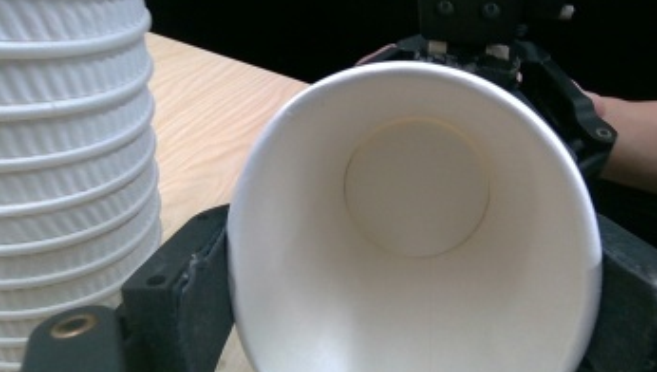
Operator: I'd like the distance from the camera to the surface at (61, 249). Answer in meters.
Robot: Approximately 0.135 meters.
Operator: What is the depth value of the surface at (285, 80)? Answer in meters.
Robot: That's 0.544 meters.
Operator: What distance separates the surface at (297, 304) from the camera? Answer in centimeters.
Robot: It's 9.5 centimeters away.
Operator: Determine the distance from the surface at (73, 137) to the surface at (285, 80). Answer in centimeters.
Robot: Estimated: 44.2 centimeters.
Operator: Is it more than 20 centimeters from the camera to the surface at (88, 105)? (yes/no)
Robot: no
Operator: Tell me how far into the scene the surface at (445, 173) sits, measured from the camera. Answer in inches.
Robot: That's 4.3 inches.
